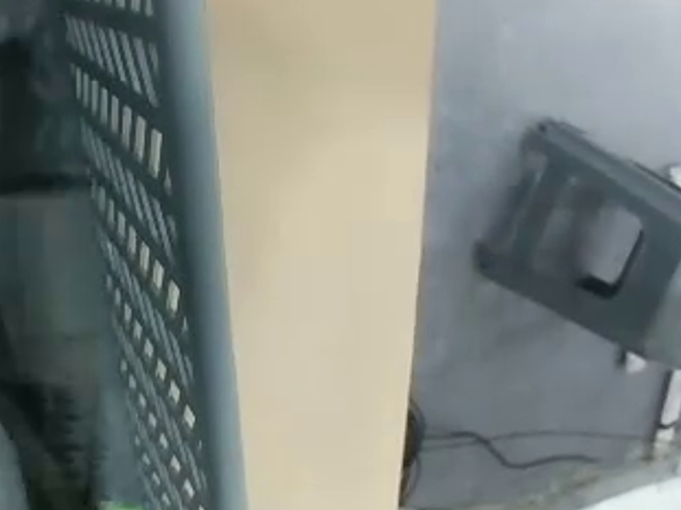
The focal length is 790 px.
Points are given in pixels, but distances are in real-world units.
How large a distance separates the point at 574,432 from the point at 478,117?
32.19 inches

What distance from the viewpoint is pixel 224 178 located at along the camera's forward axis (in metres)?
0.287

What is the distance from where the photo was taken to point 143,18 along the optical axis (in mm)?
160

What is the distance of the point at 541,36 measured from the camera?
51.68 inches

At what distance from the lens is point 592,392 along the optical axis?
1.716 metres

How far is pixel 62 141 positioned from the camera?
0.854 ft

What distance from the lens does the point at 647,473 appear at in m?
1.927

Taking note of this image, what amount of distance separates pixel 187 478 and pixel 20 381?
106mm

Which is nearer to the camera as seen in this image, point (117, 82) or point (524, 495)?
point (117, 82)

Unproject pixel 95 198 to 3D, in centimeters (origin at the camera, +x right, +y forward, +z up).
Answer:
(-8.5, 26.8, 2.1)

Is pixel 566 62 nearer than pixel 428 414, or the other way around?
pixel 566 62

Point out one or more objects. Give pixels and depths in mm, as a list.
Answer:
- basket (169, 130): 164 mm

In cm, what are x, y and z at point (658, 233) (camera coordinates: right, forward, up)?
(51.7, 122.7, 4.4)

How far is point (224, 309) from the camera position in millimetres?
188

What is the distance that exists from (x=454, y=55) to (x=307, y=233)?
1.038 meters

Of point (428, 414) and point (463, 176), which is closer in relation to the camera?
point (463, 176)

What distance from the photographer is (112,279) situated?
0.891 ft

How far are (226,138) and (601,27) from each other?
1237 mm
